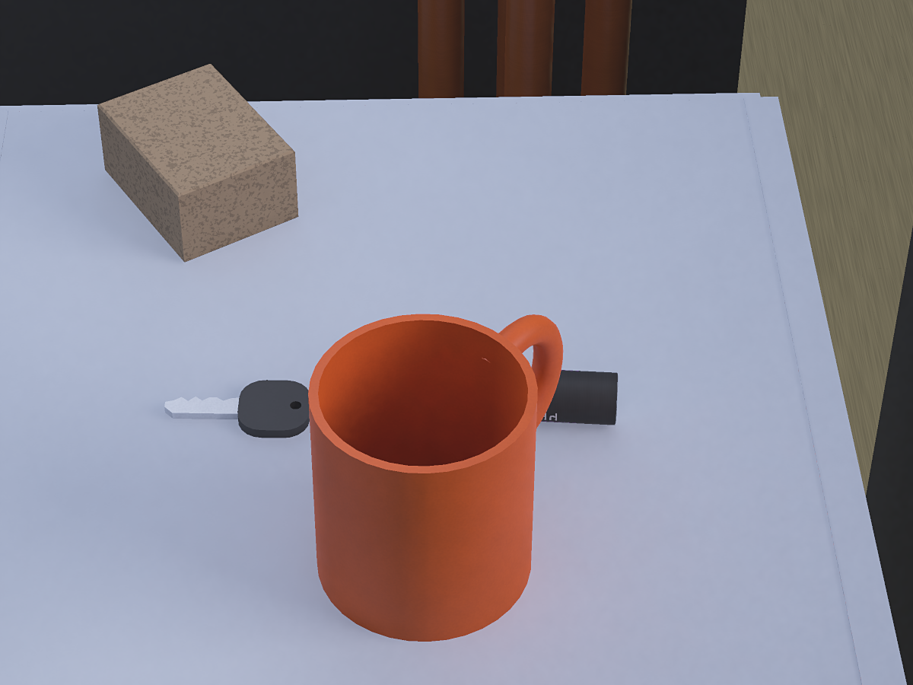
- the box @ (198, 161) distance from lens: 893 mm
- the mug @ (437, 518) camera depth: 729 mm
- distance from the key @ (253, 409) to pixel (898, 610): 1042 mm
- shallower of the key @ (253, 409) and pixel (898, 610): the key @ (253, 409)
- closer to viewer pixel (658, 557) vs pixel (880, 469): pixel (658, 557)
- pixel (270, 330) vs pixel (214, 13) nearer: pixel (270, 330)
- pixel (76, 640) camera range: 767 mm
